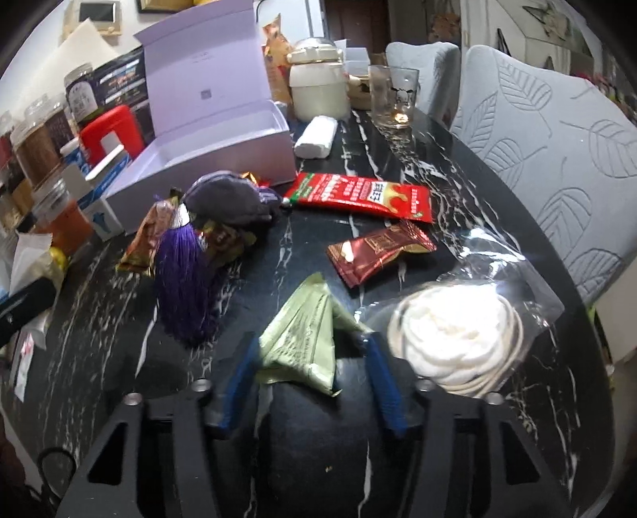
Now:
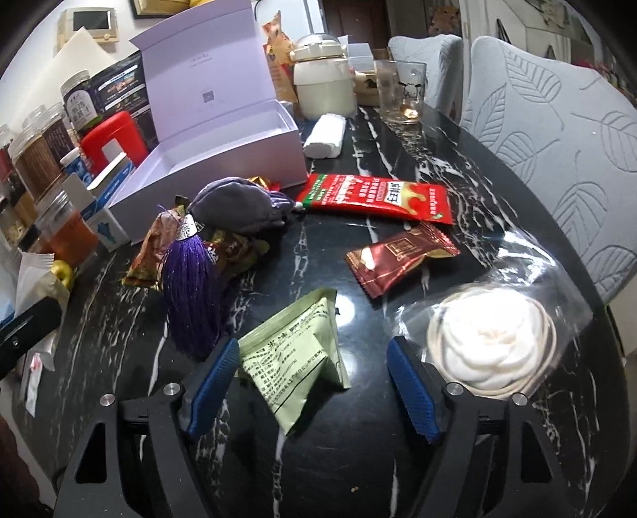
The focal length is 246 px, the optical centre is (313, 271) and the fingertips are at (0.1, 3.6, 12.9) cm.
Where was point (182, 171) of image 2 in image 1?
[178, 165]
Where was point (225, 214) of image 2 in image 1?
[217, 206]
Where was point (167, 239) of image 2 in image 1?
[161, 227]
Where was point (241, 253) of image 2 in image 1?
[229, 243]
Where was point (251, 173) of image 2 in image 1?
[243, 170]
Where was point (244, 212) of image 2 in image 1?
[235, 205]
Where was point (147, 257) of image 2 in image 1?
[141, 244]
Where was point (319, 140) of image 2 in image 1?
[309, 141]
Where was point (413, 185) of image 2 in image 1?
[396, 186]
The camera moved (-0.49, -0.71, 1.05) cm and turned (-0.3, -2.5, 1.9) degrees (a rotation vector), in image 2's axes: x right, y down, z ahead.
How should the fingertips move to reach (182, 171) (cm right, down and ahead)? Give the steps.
In image 1: (178, 165)
Lens distortion: too large to triangulate
Estimated depth ≈ 19.6 cm
Right of the camera ≈ -12.4 cm
Down from the camera ≈ -9.5 cm
From the fingertips = (right, down, depth) - fingertips = (-12.4, -9.5, 19.6) - (0.1, 3.6, 12.9) = (-12.5, -13.1, 6.7) cm
Between the fingers? no
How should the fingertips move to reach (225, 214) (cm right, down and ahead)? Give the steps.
In image 1: (217, 206)
Lens distortion: small
With the camera's turn undone = (217, 206) rotated by (0.3, 2.5, -1.9) degrees = (227, 209)
Disparity in y = 209 - 214 = -5 px, too small to triangulate
Estimated depth ≈ 14.7 cm
Right of the camera ≈ -5.6 cm
Down from the camera ≈ -3.6 cm
From the fingertips = (right, down, depth) - fingertips = (-5.6, -3.6, 14.7) - (0.1, 3.6, 12.9) = (-5.7, -7.2, 1.8) cm
Between the fingers? no
